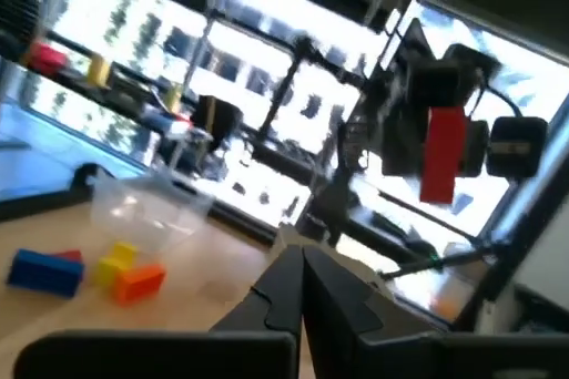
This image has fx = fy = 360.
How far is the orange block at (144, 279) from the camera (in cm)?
43.9
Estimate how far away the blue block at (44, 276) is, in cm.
37.0
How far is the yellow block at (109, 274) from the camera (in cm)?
41.0
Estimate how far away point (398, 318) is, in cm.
6.3
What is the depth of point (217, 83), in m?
3.489
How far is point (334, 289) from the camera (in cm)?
7.5
